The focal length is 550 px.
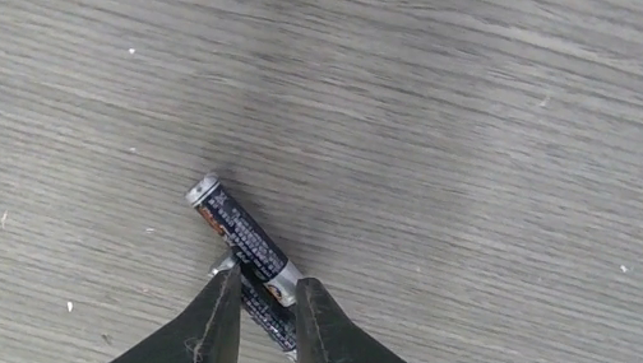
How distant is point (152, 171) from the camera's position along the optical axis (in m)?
0.15

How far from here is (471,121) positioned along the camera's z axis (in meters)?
0.15

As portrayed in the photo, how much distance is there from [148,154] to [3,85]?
43 mm

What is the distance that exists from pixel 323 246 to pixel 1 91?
98 millimetres

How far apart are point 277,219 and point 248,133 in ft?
0.08

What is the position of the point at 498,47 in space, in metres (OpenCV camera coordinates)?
(0.044, -0.033, 0.145)

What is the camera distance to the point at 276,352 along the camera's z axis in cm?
16.4

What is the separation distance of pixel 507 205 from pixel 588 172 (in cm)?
2.2

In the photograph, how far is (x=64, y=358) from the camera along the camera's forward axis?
0.16 m

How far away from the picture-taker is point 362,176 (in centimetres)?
15.2

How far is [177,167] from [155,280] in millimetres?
35

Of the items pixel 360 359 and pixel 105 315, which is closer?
pixel 360 359

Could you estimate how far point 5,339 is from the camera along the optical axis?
162 millimetres

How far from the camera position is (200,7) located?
0.14 metres

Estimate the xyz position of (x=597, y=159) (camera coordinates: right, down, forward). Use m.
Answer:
(0.072, -0.005, 0.152)

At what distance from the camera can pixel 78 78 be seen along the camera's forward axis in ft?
0.48

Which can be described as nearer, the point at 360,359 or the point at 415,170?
the point at 360,359

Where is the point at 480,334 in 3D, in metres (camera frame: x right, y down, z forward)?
(0.046, 0.045, 0.163)

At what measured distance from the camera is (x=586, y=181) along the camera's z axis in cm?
15.3
